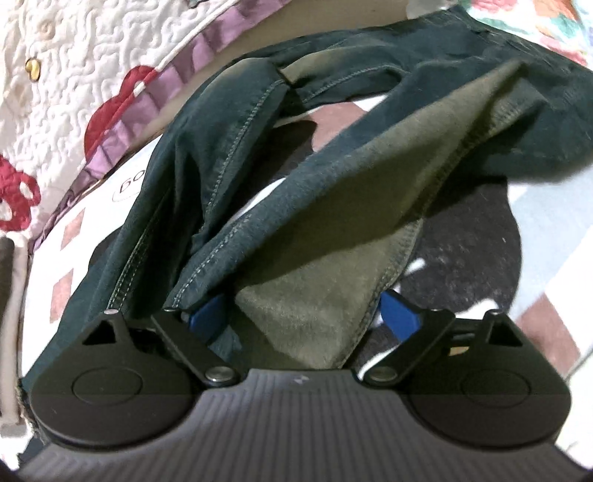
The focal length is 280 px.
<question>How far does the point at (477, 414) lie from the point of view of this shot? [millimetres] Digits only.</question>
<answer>39</answer>
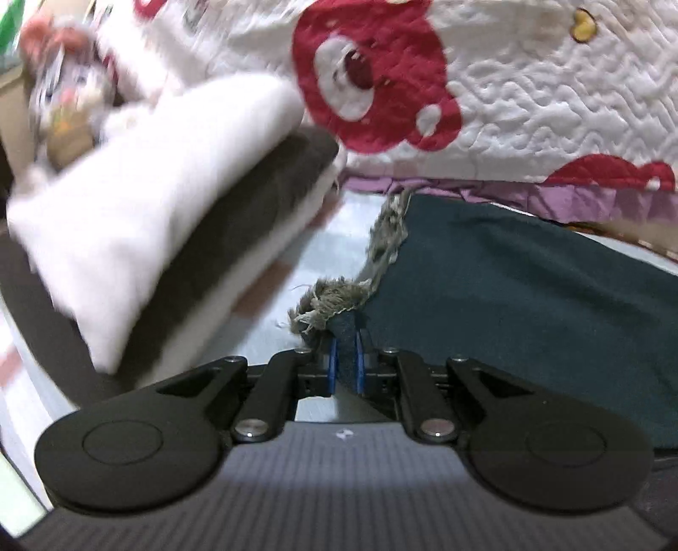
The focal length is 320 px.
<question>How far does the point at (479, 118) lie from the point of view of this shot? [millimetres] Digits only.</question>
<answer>297</answer>
